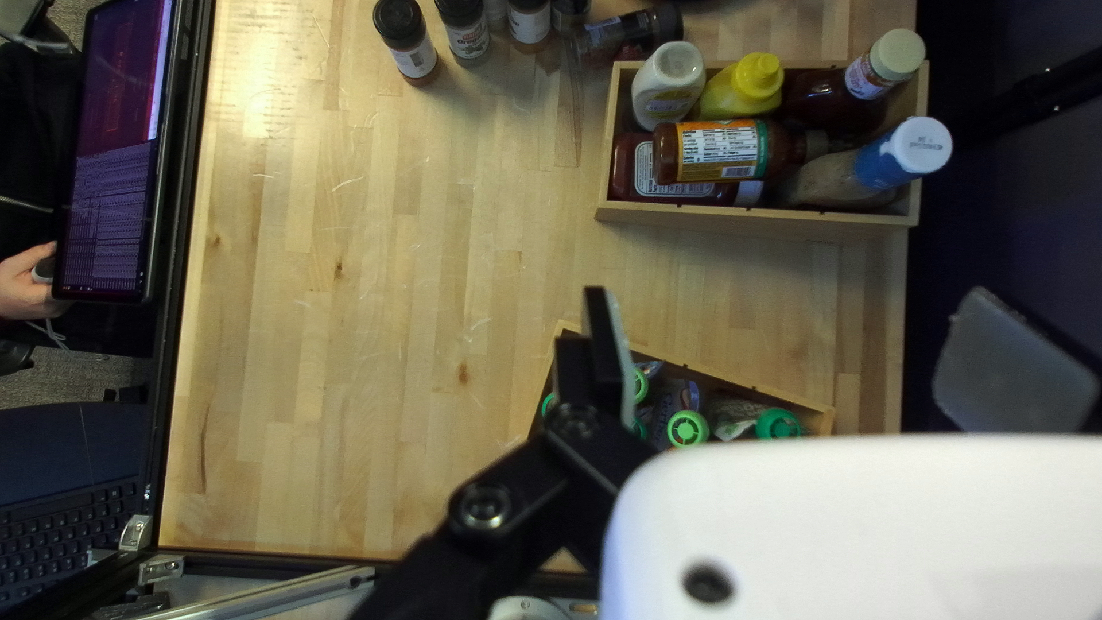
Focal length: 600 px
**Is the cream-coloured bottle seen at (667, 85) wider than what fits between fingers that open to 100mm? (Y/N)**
N

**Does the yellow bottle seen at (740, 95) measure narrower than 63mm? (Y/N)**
Y

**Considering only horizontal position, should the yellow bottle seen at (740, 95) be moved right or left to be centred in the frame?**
Left

